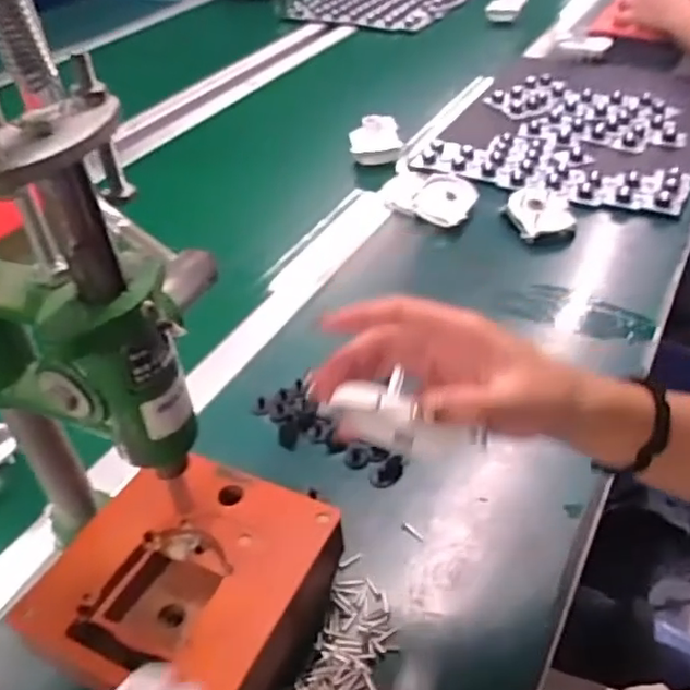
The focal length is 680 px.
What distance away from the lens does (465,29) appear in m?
1.480

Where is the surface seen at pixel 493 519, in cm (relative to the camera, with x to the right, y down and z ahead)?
(11.1, 13.1, 50.3)

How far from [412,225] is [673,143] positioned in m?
0.400

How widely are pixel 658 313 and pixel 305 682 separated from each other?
47.8 centimetres

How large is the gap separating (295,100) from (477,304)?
0.758 m

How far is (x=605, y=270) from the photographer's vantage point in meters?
0.735

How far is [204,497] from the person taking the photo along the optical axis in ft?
1.509

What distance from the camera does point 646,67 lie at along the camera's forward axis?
1.134 meters

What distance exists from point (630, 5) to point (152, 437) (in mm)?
1183

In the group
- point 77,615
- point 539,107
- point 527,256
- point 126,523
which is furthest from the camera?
point 539,107

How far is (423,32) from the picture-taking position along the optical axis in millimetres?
1443

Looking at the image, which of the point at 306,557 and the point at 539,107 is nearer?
the point at 306,557

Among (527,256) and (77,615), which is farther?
(527,256)

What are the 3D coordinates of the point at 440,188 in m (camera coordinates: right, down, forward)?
(0.118, -0.192, 0.828)

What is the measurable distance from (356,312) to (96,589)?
23.8 cm

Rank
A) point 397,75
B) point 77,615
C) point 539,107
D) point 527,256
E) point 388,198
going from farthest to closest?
point 397,75 → point 539,107 → point 388,198 → point 527,256 → point 77,615

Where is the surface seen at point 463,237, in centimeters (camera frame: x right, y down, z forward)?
(14.2, -12.9, 80.6)

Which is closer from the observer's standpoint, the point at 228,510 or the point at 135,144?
the point at 228,510

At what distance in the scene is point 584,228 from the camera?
79.7 centimetres

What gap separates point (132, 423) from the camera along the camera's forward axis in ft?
1.089

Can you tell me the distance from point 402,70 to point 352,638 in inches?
49.63

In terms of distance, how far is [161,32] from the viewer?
5.576ft

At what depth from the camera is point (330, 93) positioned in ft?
4.401
